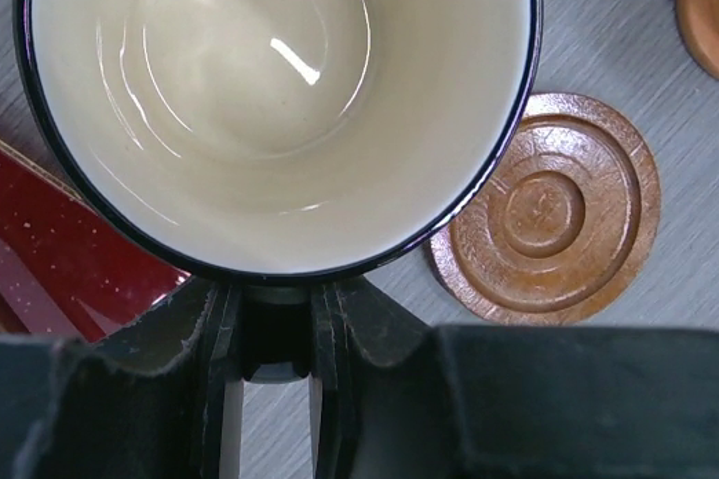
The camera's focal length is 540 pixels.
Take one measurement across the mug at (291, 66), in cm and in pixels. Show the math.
Real span ~ 8.9 cm
Endpoints: (21, 66), (535, 66)
Span in the image = 535 - 21 = 514 px
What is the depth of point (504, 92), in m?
0.099
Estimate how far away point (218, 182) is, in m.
0.107
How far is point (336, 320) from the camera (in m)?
0.086
